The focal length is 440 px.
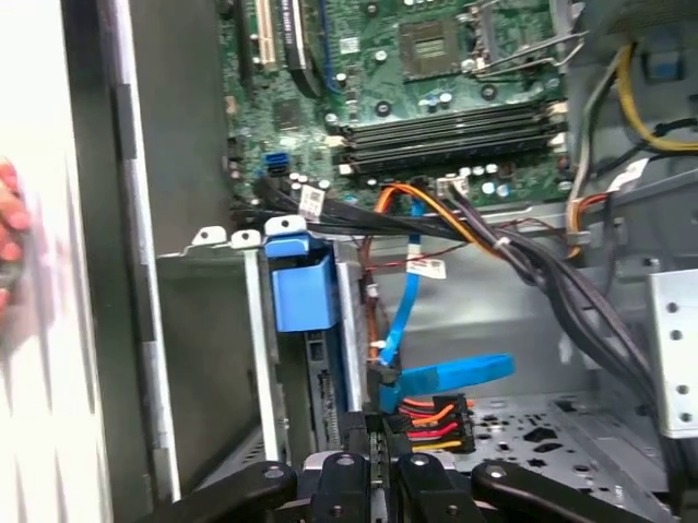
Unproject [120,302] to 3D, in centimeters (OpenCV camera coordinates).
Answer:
(-9.3, 1.7, 17.5)

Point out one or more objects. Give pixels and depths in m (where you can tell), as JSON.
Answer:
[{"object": "blue data cable", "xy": [448, 376]}, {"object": "blue bracket", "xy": [300, 285], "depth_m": 0.181}]

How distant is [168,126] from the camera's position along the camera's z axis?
0.239 metres

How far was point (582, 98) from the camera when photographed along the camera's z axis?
0.309 meters

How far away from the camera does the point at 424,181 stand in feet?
0.959

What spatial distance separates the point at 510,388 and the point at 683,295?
183mm

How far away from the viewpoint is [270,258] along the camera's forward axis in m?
0.185

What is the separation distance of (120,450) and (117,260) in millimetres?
77

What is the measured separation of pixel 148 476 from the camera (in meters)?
0.172

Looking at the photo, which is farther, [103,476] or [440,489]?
[103,476]

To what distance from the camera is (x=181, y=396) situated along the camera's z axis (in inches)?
8.84

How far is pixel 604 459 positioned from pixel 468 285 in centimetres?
14.3

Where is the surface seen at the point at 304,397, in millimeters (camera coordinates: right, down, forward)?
(-19, 59, 186)

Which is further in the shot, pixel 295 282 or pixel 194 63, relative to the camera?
pixel 194 63

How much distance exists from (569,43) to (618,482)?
10.31 inches

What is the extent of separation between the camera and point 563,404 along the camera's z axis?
30.7 cm

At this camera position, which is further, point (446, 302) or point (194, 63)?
point (446, 302)

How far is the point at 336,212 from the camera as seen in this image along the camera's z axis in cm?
25.4
